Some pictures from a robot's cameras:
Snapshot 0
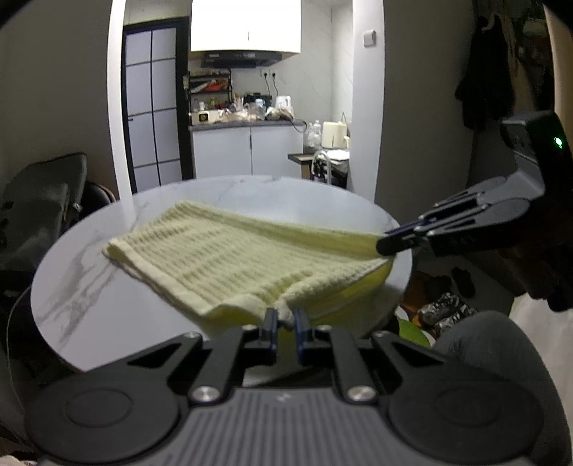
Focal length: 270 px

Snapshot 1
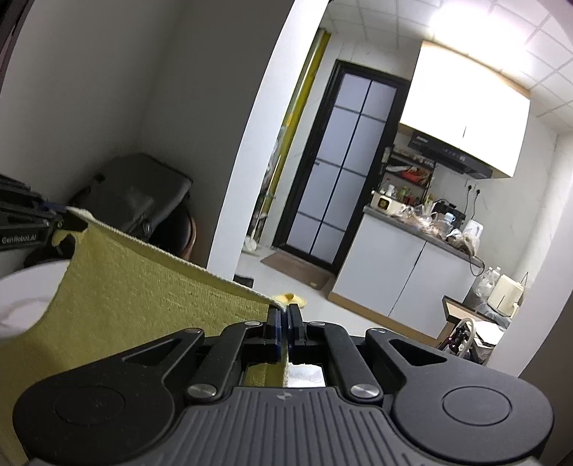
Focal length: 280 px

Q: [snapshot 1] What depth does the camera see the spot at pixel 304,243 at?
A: Measured from the camera, the spot at pixel 304,243 is 2709 millimetres away.
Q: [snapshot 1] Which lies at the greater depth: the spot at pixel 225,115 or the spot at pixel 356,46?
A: Of the spot at pixel 225,115 and the spot at pixel 356,46, the camera is farther from the spot at pixel 356,46.
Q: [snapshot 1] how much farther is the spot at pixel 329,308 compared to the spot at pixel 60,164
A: Depth-wise, the spot at pixel 329,308 exceeds the spot at pixel 60,164 by 1362 millimetres.
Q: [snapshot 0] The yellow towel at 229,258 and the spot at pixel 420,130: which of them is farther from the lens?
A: Of the yellow towel at 229,258 and the spot at pixel 420,130, the one sitting further away is the spot at pixel 420,130.
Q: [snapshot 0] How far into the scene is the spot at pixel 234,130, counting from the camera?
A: The camera sees the spot at pixel 234,130 at a depth of 2005 millimetres.
